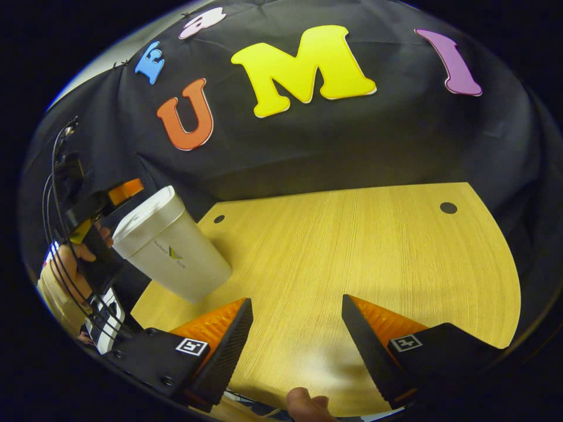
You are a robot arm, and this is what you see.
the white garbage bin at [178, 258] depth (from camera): 37.2 centimetres
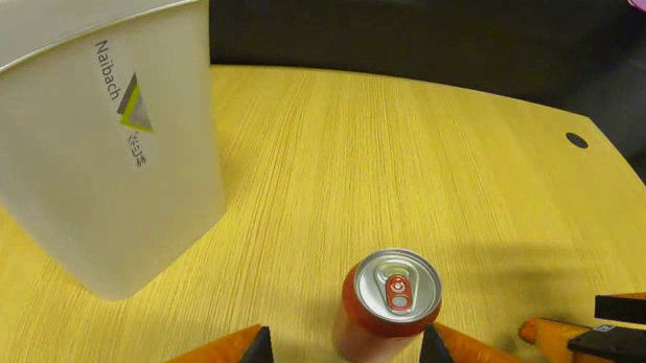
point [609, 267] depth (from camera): 28.8 centimetres
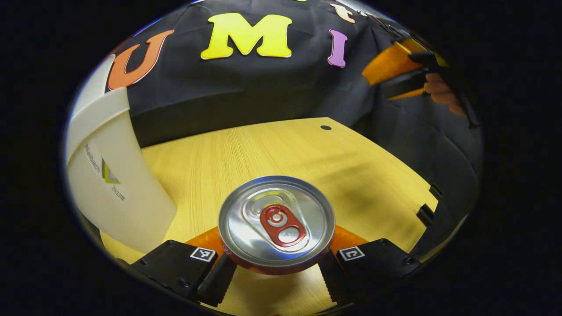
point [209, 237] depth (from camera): 9.0 centimetres
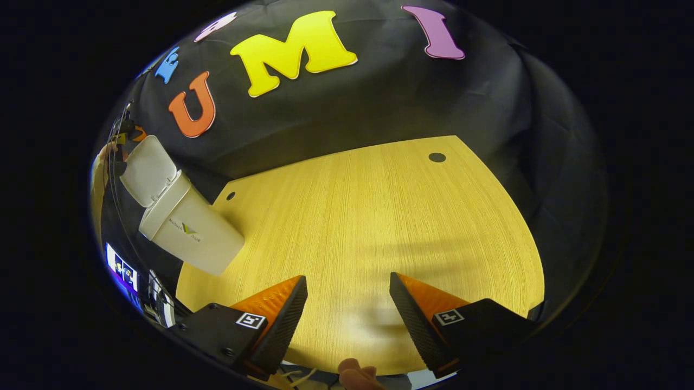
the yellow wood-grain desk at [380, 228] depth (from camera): 37.6 centimetres
